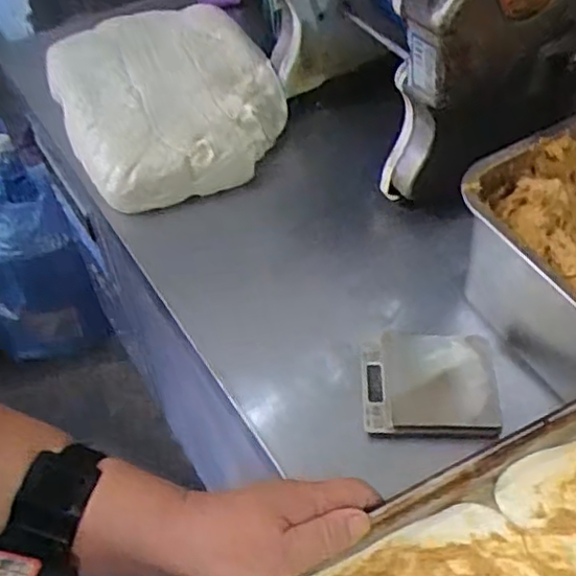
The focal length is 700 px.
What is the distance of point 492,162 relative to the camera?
0.64 metres

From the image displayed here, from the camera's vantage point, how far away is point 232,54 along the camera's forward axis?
2.898 ft

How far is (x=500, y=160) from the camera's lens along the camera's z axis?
2.106ft

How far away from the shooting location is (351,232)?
0.84m

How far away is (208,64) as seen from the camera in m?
0.89

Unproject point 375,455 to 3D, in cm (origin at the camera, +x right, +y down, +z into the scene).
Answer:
(8.2, 15.5, 64.4)

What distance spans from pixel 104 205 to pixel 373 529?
0.54 m

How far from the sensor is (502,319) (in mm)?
702

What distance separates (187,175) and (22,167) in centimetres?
60.2

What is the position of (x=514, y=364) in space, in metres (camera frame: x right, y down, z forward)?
(0.225, 0.075, 0.684)

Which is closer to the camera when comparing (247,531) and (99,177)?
(247,531)

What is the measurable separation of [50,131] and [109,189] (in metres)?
0.19

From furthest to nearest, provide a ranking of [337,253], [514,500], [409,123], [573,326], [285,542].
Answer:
[337,253], [409,123], [573,326], [514,500], [285,542]

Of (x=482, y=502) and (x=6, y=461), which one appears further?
(x=482, y=502)

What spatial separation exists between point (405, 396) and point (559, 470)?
22.5 centimetres

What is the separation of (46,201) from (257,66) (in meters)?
0.58

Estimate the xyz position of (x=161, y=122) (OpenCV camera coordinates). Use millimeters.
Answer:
(-142, -186, 800)

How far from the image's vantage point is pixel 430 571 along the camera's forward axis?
38.8cm

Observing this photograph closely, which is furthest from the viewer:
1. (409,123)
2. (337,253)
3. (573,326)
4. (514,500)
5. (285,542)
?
(337,253)

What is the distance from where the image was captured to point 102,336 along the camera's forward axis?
4.699 feet

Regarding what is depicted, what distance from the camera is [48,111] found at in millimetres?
890

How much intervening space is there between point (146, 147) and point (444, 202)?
33.8 cm

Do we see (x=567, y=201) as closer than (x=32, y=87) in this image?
Yes
